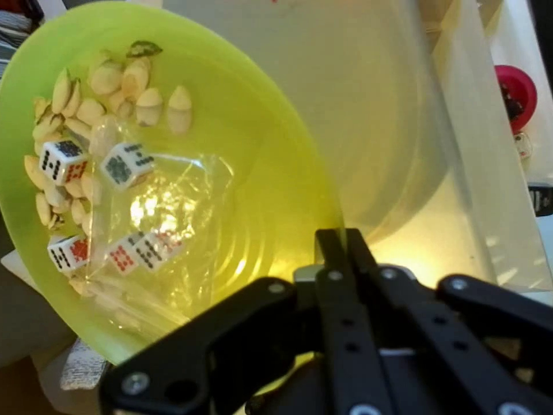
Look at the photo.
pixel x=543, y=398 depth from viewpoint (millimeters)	73
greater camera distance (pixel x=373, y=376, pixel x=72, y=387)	pixel x=72, y=387
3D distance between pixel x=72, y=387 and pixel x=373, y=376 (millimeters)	1871
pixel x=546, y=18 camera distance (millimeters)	765
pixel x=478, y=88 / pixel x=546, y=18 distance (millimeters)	416
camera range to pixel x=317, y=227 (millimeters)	188
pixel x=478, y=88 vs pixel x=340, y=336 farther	pixel x=478, y=88
